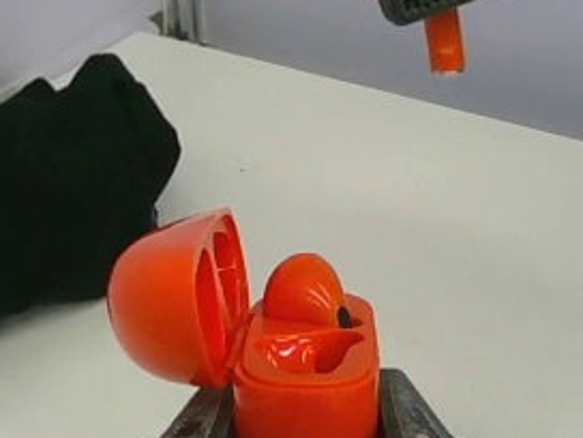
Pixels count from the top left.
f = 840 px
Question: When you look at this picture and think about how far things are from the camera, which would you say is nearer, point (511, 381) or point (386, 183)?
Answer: Point (511, 381).

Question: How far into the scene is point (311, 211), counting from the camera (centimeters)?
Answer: 63.7 cm.

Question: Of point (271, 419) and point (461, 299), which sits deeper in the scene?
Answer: Point (461, 299).

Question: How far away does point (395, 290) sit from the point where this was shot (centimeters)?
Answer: 56.1 cm.

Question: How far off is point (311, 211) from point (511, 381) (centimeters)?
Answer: 21.2 cm.

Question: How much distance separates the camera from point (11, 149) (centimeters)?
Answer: 54.6 cm.

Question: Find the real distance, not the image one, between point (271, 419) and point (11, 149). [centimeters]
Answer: 47.8 cm.

